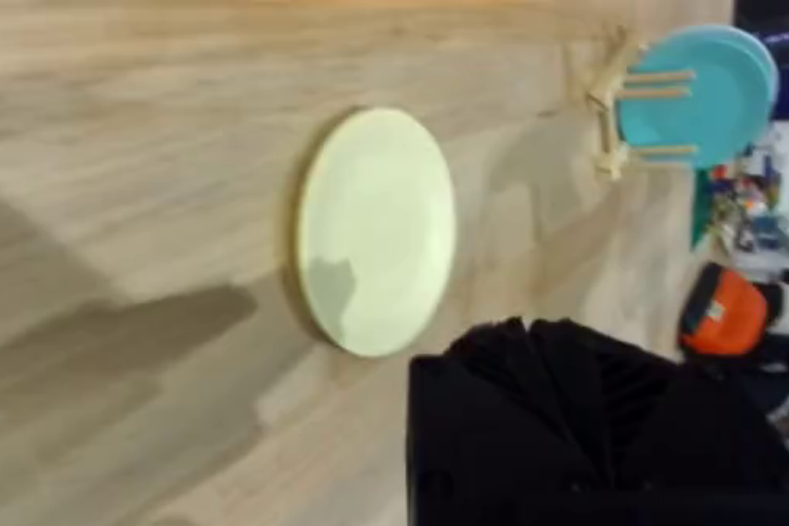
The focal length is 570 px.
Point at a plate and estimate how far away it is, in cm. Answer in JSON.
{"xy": [376, 215], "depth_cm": 26.8}
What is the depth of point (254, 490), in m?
0.237
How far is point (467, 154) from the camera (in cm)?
33.6
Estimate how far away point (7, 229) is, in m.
0.153
